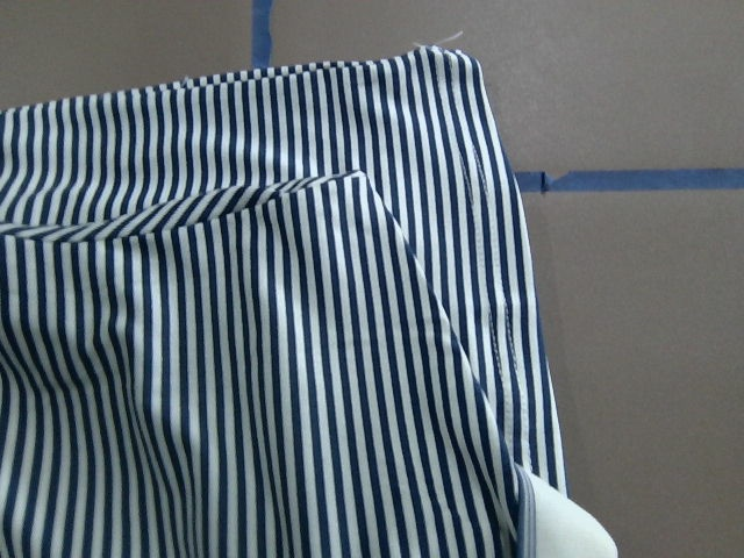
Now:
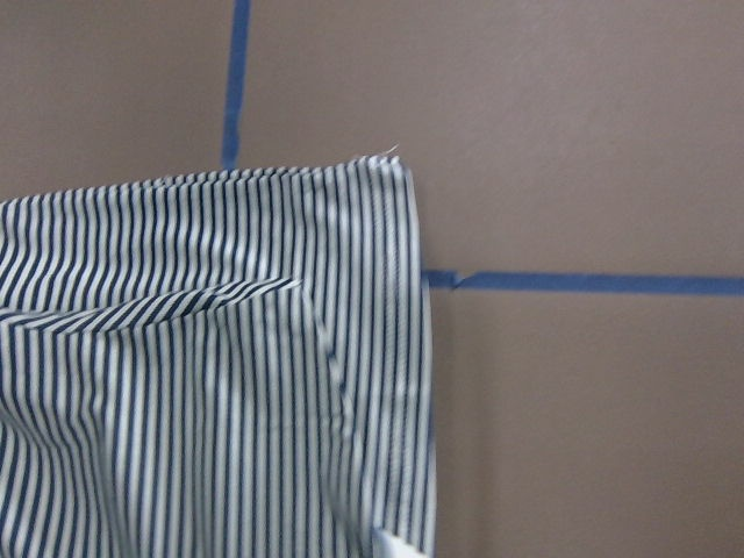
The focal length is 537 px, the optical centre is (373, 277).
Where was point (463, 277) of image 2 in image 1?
[554, 177]
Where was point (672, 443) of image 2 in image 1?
out of view
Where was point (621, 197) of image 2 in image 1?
[719, 86]
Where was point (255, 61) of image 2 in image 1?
out of view
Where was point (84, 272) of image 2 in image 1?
[88, 188]
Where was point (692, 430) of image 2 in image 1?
out of view
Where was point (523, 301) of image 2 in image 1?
[628, 201]
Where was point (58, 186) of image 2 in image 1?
[54, 95]
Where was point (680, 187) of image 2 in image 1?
out of view
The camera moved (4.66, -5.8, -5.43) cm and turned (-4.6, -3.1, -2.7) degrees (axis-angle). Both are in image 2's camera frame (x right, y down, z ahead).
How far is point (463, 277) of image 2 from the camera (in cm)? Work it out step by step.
Same point in image 1: (554, 177)
Lens distortion: small
Without the rotation = (554, 177) rotated by (4.6, 3.1, 2.7) degrees = (596, 139)
Shift in y = 139 - 277 = -138 px
Pixels from centre = 139 - 277 = -138 px
Depth = (focal length · move down - pixels from centre · move ahead) / shift = (537 · (-5.8) - (-138) · (-5.43)) / (-138) = (-3114.6 - 749.34) / (-138) = -3863.94 / (-138) = 28.0 cm
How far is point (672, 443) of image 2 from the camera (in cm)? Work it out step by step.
Same point in image 1: out of view, so can't triangulate
Estimated depth ≈ 26.3 cm
